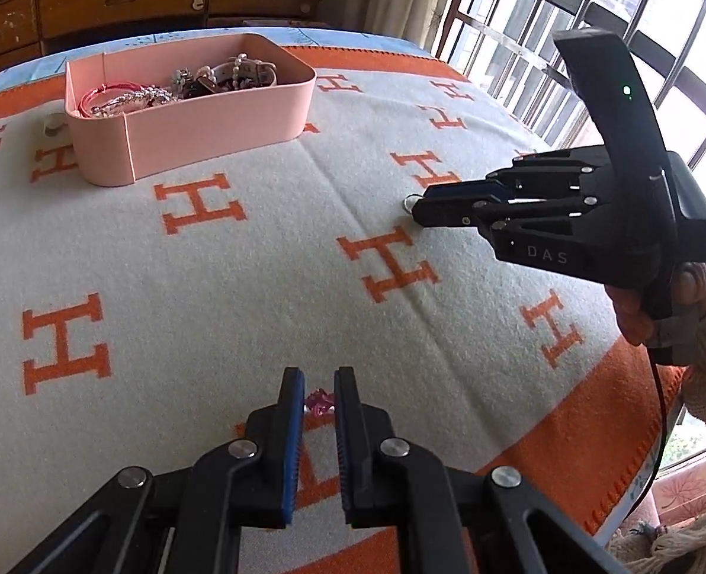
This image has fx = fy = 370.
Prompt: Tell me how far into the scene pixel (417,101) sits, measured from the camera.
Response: 34.9 centimetres from the camera.

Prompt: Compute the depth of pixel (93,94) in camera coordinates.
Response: Around 20.6 centimetres.

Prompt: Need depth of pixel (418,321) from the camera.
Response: That's 18.3 centimetres.

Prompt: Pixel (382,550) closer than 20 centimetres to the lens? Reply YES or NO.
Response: YES

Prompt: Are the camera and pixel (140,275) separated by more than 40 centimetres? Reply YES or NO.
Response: NO

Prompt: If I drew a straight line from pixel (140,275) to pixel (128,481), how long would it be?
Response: Best guess: 11.8 centimetres.

